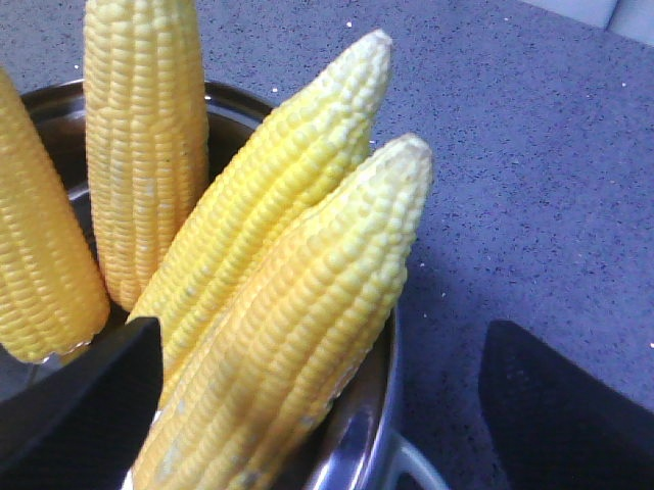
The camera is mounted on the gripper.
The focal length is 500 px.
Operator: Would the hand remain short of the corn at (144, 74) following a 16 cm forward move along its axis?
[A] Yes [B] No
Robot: [B]
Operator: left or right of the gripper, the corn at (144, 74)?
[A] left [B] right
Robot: [A]
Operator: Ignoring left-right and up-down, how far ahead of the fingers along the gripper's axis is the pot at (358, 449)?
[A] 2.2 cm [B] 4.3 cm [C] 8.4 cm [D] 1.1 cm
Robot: [A]
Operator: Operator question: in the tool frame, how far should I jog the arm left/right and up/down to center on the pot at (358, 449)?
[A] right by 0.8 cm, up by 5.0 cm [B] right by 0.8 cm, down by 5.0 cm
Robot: [B]
